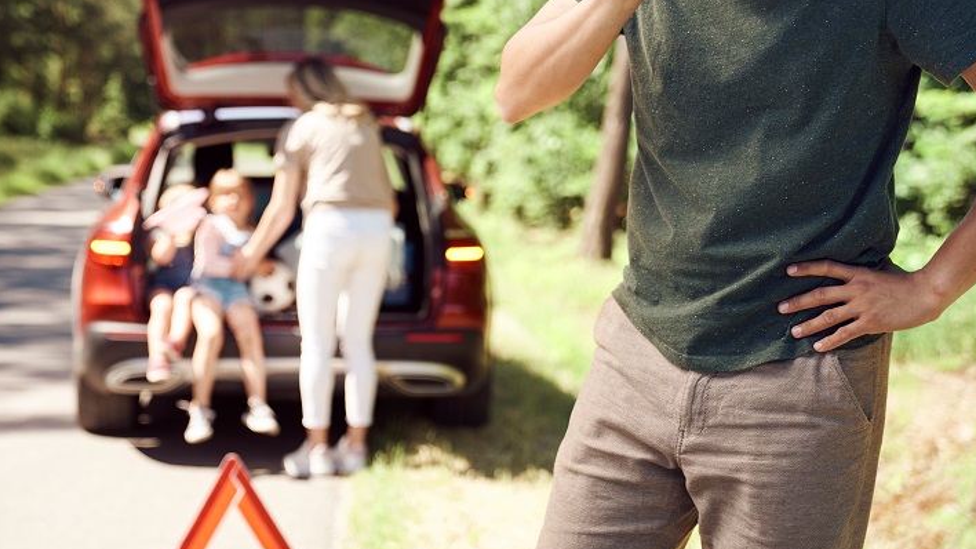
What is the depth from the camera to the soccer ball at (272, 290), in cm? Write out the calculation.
Edge pixels: (274, 262), (273, 313)
True size parallel to the image plane ≈ 27.3 cm
Size in pixels = √((274 − 273)² + (313 − 262)²) = 51 px
Focal length ≈ 1190 px
Distance = focal length × true size ÷ size in pixels = 1190 × 27.3 ÷ 51 = 637.0 cm
